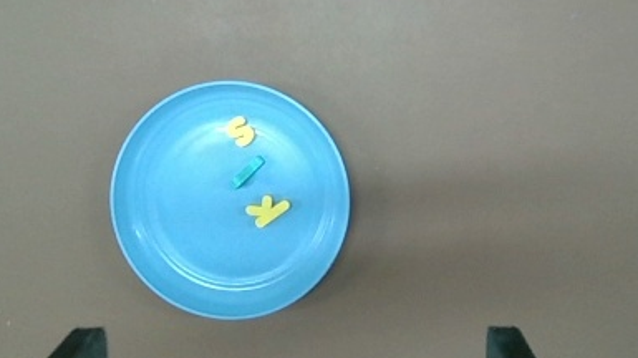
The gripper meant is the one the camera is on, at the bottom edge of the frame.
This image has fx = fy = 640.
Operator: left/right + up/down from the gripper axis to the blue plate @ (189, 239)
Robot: Left 11.8 centimeters, down 9.1 centimeters.
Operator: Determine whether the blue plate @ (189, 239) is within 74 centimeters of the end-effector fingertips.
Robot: Yes.
